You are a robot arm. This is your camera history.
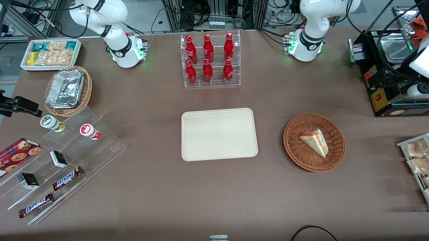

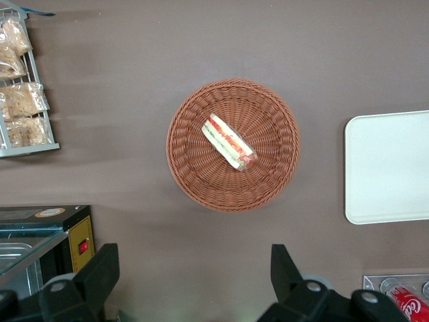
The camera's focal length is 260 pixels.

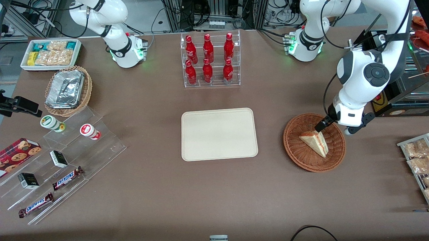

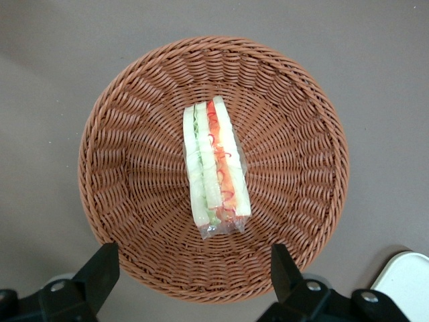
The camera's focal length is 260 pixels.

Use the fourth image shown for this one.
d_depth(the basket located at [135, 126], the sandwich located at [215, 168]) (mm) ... 86
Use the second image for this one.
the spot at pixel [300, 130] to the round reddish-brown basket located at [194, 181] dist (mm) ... 280
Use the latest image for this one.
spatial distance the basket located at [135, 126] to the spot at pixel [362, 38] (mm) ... 304
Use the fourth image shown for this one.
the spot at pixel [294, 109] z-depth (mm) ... 301
